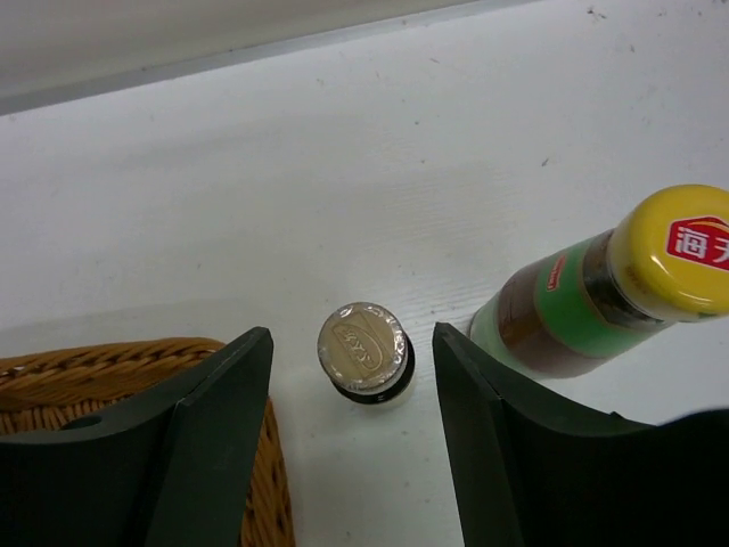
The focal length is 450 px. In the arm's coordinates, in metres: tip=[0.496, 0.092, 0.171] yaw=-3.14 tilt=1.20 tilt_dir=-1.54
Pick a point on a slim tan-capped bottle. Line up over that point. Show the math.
Slim tan-capped bottle: pixel (365, 348)
Where the gripper would land: (351, 335)
Offset right in the picture ≈ 0.005 m
Offset up in the picture ≈ -0.006 m
Picture right, in the arm's axes = (cos(yaw), sin(yaw)) = (cos(-3.14), sin(-3.14)) = (-1.000, -0.002)
Picture up, in the arm's axes = (-sin(yaw), cos(yaw)) = (0.002, -1.000)
Move = offset right × picture right + offset up × picture up = 0.005 × (-1.000, -0.002) + (-0.006) × (0.002, -1.000) = (-0.005, 0.006) m
Target = tip + move = (0.496, 0.092) + (-0.005, 0.006) = (0.491, 0.098) m
Length of the move = √((-0.005)² + 0.006²) = 0.008 m
Lined up before moving (within 0.02 m)? 0.008 < 0.02, so yes
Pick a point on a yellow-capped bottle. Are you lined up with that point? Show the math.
Yellow-capped bottle: pixel (638, 275)
Where the gripper would land: (351, 335)
Offset right in the picture ≈ 0.074 m
Offset up in the picture ≈ 0.004 m
Picture right, in the arm's axes = (cos(yaw), sin(yaw)) = (cos(-3.14), sin(-3.14)) = (-1.000, -0.002)
Picture up, in the arm's axes = (-sin(yaw), cos(yaw)) = (0.002, -1.000)
Move = offset right × picture right + offset up × picture up = 0.074 × (-1.000, -0.002) + 0.004 × (0.002, -1.000) = (-0.074, -0.004) m
Target = tip + move = (0.496, 0.092) + (-0.074, -0.004) = (0.422, 0.088) m
Length of the move = √((-0.074)² + (-0.004)²) = 0.074 m
Lined up (within 0.02 m)? 0.074 ≥ 0.02, so no
